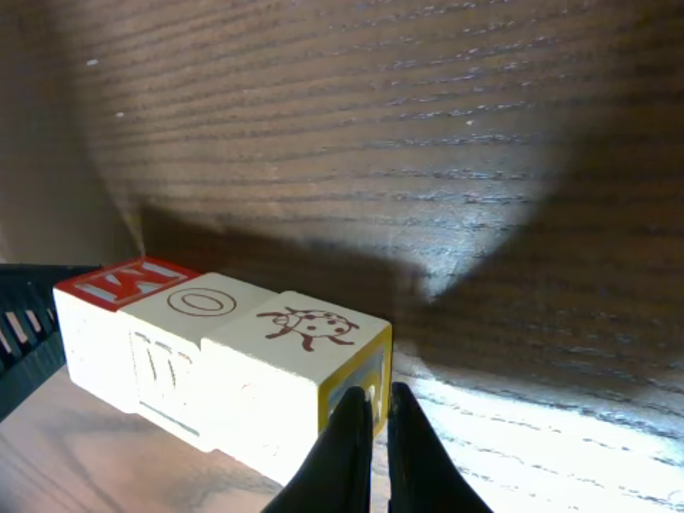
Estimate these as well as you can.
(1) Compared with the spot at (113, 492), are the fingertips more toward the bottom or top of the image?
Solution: top
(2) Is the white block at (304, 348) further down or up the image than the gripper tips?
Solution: up
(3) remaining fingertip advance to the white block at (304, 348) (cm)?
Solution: around 0.9cm
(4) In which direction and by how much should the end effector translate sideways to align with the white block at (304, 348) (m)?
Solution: left by 0.013m
